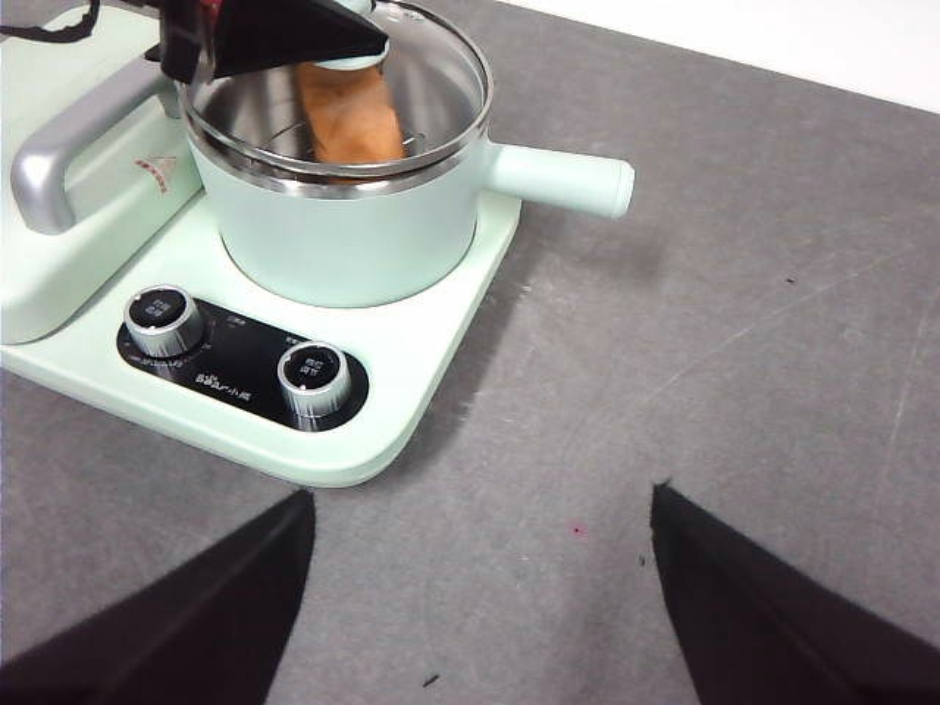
| range to the lid near column 279, row 124 (centimetres) | 38.7 |
| range to the chrome handle (centimetres) | 31.8 |
| required lateral move for the chrome handle | left |
